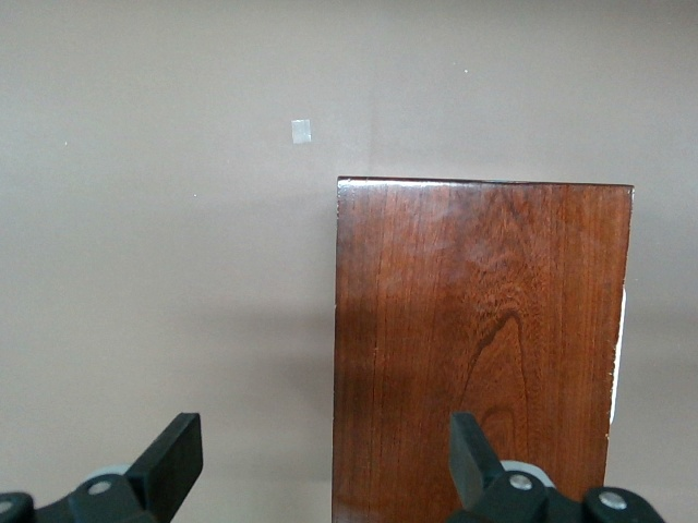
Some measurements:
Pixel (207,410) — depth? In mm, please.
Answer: 598 millimeters.
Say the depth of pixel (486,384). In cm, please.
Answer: 38.1 centimeters.
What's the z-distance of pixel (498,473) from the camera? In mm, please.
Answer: 114 millimeters.
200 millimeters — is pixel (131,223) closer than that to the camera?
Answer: Nope.
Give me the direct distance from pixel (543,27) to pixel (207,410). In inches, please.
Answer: 27.1 inches.
